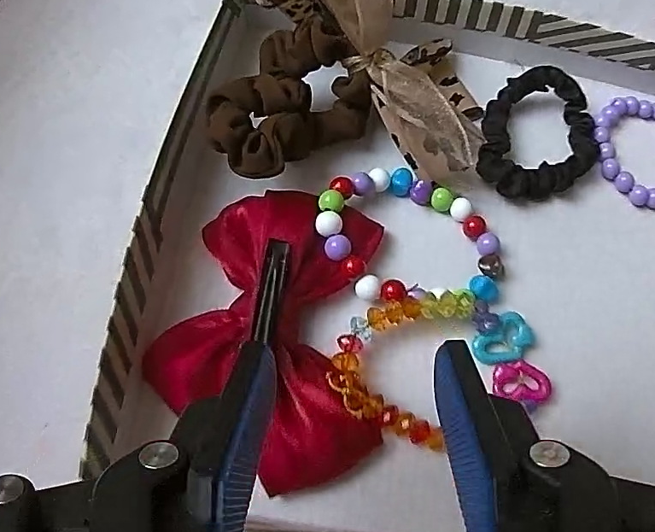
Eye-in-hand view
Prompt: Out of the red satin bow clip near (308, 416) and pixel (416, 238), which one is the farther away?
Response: pixel (416, 238)

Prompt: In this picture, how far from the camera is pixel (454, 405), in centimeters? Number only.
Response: 10.3

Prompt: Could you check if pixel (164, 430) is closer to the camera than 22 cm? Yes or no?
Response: Yes.

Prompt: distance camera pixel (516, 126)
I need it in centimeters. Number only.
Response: 22.7

